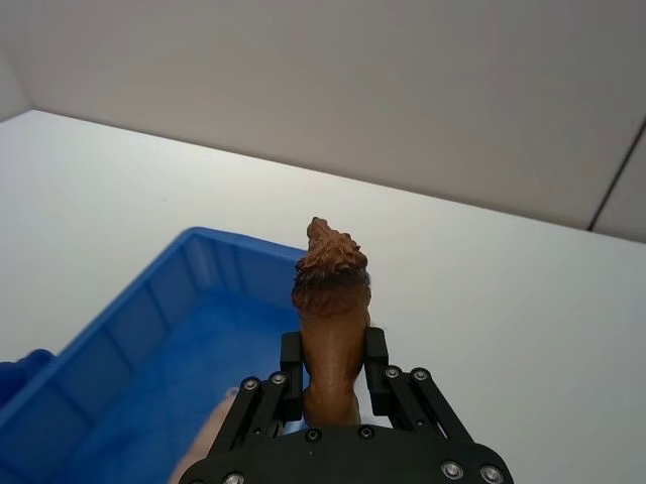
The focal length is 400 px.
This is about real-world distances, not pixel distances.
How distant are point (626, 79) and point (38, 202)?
0.690 m

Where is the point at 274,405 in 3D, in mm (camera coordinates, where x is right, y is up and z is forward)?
(-16, -56, 137)

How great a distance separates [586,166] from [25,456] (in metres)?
0.541

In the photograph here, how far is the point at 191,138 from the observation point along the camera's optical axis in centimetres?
64.7

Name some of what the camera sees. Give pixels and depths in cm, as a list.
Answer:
- brown lion doll [332,304]: 15.9 cm

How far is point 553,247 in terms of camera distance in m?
0.430

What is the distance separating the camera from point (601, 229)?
0.448 m

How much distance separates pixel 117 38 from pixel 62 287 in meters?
0.388

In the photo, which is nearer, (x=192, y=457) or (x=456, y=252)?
(x=192, y=457)

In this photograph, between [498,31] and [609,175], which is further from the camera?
[609,175]

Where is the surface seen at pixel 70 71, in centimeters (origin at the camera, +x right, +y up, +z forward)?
(-43.0, 29.4, 67.4)

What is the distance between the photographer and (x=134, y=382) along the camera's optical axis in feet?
1.067

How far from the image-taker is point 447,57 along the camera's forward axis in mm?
408

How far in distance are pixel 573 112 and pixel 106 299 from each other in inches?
19.91

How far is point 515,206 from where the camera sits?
0.477 metres

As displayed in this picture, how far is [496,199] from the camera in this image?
1.580 ft

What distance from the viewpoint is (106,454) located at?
285 mm

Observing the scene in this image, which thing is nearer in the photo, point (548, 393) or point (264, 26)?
point (548, 393)
